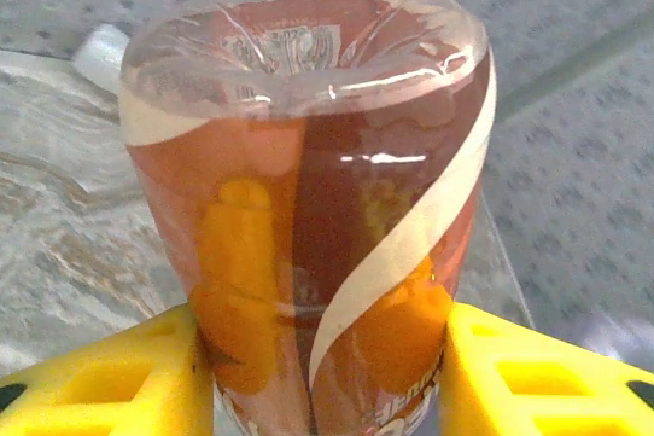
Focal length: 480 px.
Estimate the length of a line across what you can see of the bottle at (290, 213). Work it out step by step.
Actual span ≈ 4.8 cm
Opposite edges: (152, 213), (472, 213)
Apparent span = 472 − 152 = 320 px
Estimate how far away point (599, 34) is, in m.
0.72
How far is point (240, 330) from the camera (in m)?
0.07
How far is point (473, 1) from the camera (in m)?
0.57
